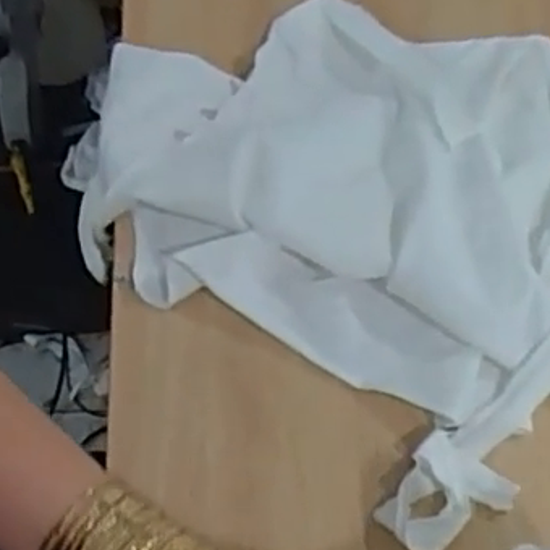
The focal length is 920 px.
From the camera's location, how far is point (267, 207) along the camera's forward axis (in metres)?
0.529

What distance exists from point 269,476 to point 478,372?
12.7 centimetres

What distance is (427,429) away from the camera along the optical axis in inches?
19.48

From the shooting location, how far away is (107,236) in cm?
57.4

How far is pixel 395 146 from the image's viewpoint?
551mm

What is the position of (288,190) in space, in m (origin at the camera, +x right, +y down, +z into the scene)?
(0.008, -0.048, 0.536)

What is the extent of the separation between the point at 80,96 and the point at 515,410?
0.682 m

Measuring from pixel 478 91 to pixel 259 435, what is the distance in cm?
23.8

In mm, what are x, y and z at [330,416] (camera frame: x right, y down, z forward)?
(30, 77, 497)

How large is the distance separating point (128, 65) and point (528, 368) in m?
0.302

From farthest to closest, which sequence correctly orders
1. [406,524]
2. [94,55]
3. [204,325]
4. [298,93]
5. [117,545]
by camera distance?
[94,55] > [298,93] > [204,325] > [406,524] > [117,545]

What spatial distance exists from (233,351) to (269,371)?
0.023 meters

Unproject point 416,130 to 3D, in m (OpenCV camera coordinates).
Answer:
(0.083, -0.084, 0.554)

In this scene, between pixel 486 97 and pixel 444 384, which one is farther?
pixel 486 97

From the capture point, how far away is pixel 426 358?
50.8 centimetres

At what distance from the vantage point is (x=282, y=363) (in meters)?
0.511

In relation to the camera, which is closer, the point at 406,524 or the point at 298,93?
the point at 406,524

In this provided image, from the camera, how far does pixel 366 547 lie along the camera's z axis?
46.9cm

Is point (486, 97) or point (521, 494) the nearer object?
point (521, 494)

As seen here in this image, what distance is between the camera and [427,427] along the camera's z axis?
0.495 m

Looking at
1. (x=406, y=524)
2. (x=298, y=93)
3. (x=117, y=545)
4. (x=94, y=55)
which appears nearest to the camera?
(x=117, y=545)

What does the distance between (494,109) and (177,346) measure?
0.228 m

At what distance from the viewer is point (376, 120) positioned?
0.565 metres
